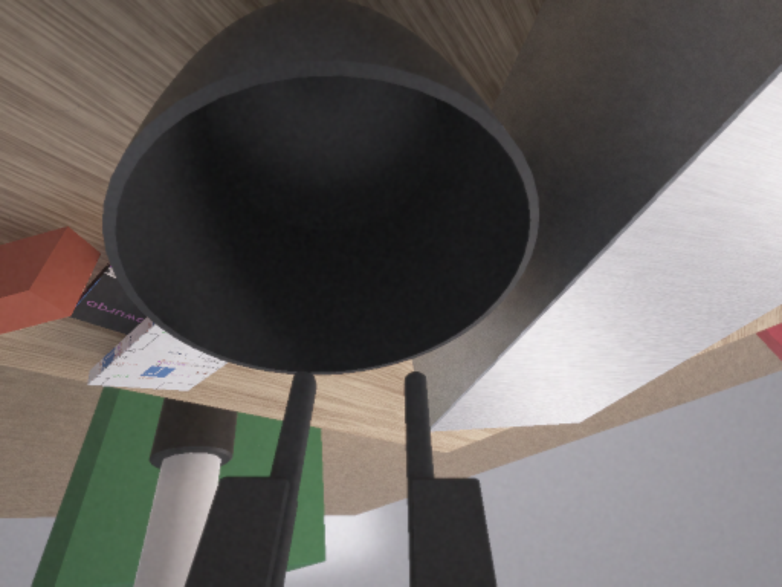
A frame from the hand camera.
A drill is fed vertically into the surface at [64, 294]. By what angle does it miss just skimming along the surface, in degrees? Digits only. 0
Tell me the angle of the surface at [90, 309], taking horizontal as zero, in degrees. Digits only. 0
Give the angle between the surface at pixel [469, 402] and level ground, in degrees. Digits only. 1
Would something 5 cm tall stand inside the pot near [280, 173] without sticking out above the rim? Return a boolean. True
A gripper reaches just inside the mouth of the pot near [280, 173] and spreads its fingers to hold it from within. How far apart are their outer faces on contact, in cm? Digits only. 12
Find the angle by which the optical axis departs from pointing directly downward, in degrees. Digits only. 52
